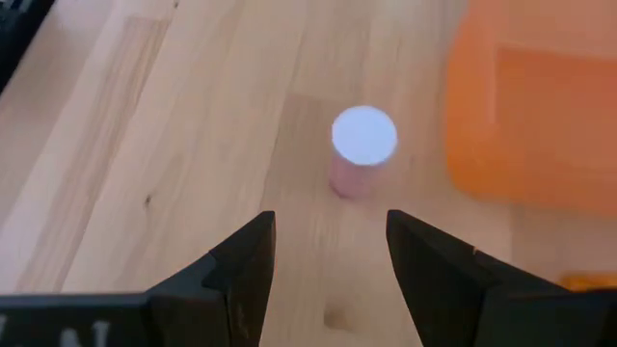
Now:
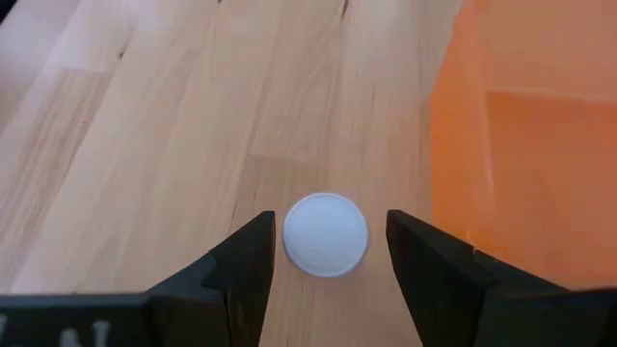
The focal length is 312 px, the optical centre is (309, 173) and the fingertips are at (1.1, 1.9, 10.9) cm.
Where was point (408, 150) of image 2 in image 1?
[428, 99]
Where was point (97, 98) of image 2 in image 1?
[158, 42]
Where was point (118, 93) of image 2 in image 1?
[175, 37]
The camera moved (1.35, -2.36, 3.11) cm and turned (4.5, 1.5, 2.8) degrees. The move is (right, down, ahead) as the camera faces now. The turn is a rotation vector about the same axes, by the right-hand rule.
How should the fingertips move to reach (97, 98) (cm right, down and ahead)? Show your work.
Same point in image 1: (158, 42)
Lens distortion: small
Corrected for the turn = (158, 42) rotated by (-4.5, -1.5, -2.8) degrees = (147, 76)
Disparity in x = 147 − 97 = 50 px
Pixels from centre = 147 − 309 = -162 px
Depth = (focal length × move right − pixels from centre × move ahead) ÷ disparity = (312 × 1.35 − (-162) × 3.11) ÷ 50 = (421.2 − (-503.82)) ÷ 50 = 925.02 ÷ 50 = 18.5 cm
Right of the camera = (x − centre x) × depth ÷ focal length = (97 − 309) × 18.5 ÷ 312 = -12.6 cm
Down from the camera = (y − centre y) × depth ÷ focal length = (98 − 173) × 18.5 ÷ 312 = -4.4 cm
Offset = (right, down, depth) − fingertips = (-12.6, -4.4, 18.5) − (1.1, 1.9, 10.9) = (-13.7, -6.3, 7.6) cm
If I closed now, would that point be between the fingertips? no
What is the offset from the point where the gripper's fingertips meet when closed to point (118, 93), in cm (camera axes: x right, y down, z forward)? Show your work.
Same point in image 1: (175, 37)
Lens distortion: small
Corrected for the turn = (175, 37) rotated by (-4.5, -1.5, -2.8) degrees = (164, 71)
Disparity in x = 164 − 118 = 46 px
Pixels from centre = 164 − 309 = -145 px
Depth = (focal length × move right − pixels from centre × move ahead) ÷ disparity = (312 × 1.35 − (-145) × 3.11) ÷ 46 = (421.2 − (-450.95)) ÷ 46 = 872.15 ÷ 46 = 19.0 cm
Right of the camera ≈ -11.8 cm
Down from the camera ≈ -5.0 cm
Offset = (right, down, depth) − fingertips = (-11.8, -5.0, 19.0) − (1.1, 1.9, 10.9) = (-12.9, -6.9, 8.1) cm
If I closed now, would that point be between the fingertips? no
